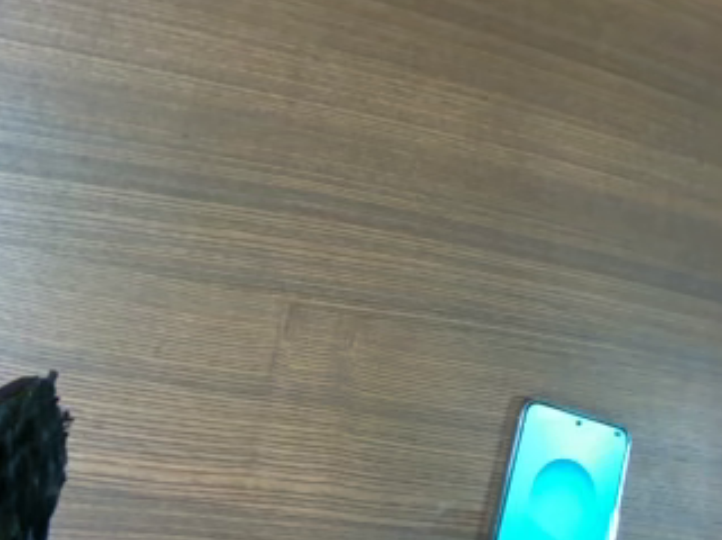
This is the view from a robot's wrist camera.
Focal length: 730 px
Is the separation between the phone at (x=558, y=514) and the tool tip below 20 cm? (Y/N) N
